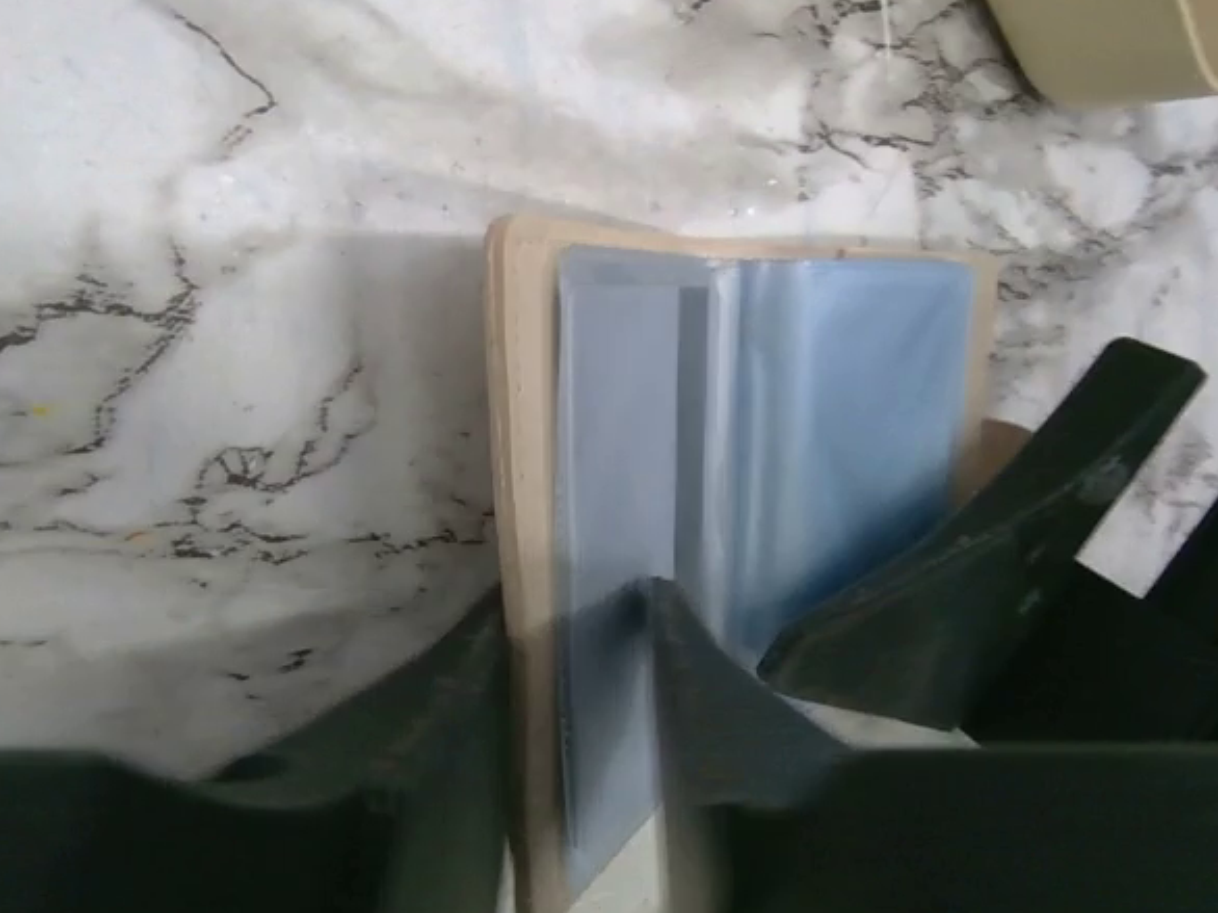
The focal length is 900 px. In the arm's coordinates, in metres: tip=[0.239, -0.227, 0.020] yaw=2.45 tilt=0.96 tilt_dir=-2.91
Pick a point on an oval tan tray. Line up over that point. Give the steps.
Oval tan tray: pixel (1119, 38)
Spot straight below the gripper: (580, 598)
Gap right in the picture ≈ 0.136 m
Gap up in the picture ≈ 0.109 m
Picture right, in the arm's axes = (cos(yaw), sin(yaw)) = (cos(2.45), sin(2.45)) = (-0.770, 0.638)
Picture up, in the arm's axes = (-sin(yaw), cos(yaw)) = (-0.638, -0.770)
Move = gap right · picture right + gap up · picture up = 0.136 · (-0.770, 0.638) + 0.109 · (-0.638, -0.770) = (-0.174, 0.003) m
Target = tip + move = (0.239, -0.227) + (-0.174, 0.003) = (0.065, -0.224) m
Length of the move = √((-0.174)² + 0.003²) = 0.174 m
Lined up already (within 0.02 m)? 0.174 ≥ 0.02, so no
